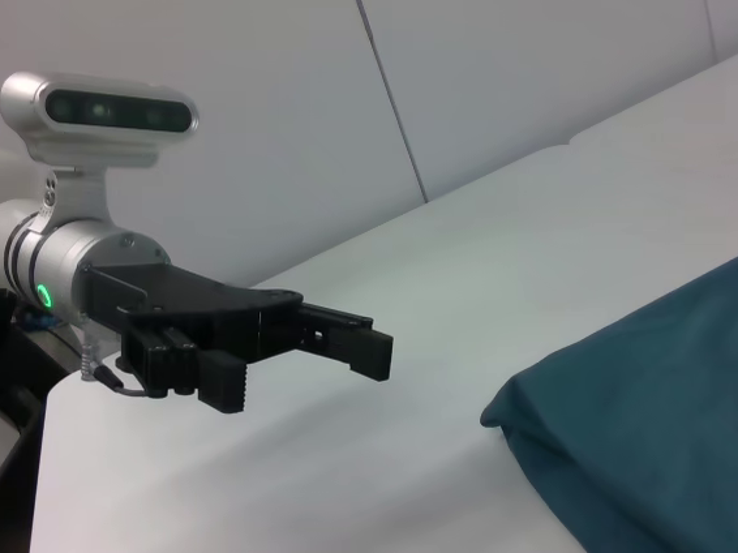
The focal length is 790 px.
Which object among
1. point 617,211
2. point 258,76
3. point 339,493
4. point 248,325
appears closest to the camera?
point 248,325

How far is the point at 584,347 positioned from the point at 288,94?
443 mm

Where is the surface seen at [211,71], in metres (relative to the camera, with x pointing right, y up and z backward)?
(-0.151, 0.198, -0.762)

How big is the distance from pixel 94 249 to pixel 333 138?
1.560 feet

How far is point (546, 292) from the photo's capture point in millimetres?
581

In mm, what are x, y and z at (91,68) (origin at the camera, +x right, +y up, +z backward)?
(-254, 191, -728)

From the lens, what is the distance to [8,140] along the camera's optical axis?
0.724 meters

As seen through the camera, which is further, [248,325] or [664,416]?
[664,416]

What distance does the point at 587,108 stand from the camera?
0.895 meters

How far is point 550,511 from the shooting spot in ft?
1.250

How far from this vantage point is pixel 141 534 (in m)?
0.491

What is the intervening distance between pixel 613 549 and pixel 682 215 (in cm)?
33.8

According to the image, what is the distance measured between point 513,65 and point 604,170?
17.5 centimetres

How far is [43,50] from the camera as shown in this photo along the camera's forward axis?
28.09 inches

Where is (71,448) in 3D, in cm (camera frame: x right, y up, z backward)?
(-24.0, -13.8, -63.8)

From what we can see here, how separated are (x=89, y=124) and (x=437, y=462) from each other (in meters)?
0.256

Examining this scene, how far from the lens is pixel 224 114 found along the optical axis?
78.0cm

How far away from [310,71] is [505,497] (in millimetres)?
517

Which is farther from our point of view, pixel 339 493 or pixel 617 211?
pixel 617 211

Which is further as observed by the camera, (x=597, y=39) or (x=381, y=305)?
(x=597, y=39)

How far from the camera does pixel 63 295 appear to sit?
1.213ft

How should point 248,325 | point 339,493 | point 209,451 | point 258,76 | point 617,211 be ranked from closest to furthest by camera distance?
point 248,325
point 339,493
point 209,451
point 617,211
point 258,76

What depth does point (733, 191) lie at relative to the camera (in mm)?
615
